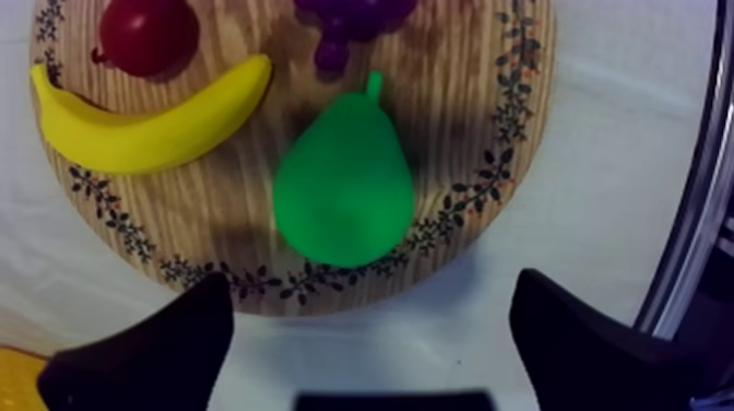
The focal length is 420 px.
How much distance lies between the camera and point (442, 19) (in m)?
0.214

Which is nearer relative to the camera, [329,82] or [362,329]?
[329,82]

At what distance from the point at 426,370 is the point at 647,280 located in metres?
0.186

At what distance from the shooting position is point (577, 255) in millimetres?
264

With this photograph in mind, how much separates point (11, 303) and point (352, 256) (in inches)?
13.36

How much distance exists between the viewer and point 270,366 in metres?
0.298

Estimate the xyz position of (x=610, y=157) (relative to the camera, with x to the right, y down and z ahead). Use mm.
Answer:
(158, -33, 241)

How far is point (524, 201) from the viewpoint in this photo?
25.2 centimetres

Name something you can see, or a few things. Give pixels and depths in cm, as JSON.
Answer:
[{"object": "grapes", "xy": [350, 22], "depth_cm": 18.2}, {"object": "small red fruit", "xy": [148, 33], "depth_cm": 18.0}, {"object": "banana", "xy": [153, 127], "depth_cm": 20.3}, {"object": "pear", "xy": [342, 190], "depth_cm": 19.6}]

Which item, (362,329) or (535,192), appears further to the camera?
(362,329)

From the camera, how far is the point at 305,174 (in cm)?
19.8

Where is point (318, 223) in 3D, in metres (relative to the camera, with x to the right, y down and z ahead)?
(-0.023, 0.007, 0.203)

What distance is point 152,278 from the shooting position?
0.860 feet

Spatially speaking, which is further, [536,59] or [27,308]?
[27,308]

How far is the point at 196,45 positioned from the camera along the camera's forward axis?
0.220m

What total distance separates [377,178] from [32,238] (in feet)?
0.940

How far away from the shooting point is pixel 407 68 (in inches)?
8.91

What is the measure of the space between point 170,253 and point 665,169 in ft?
1.132
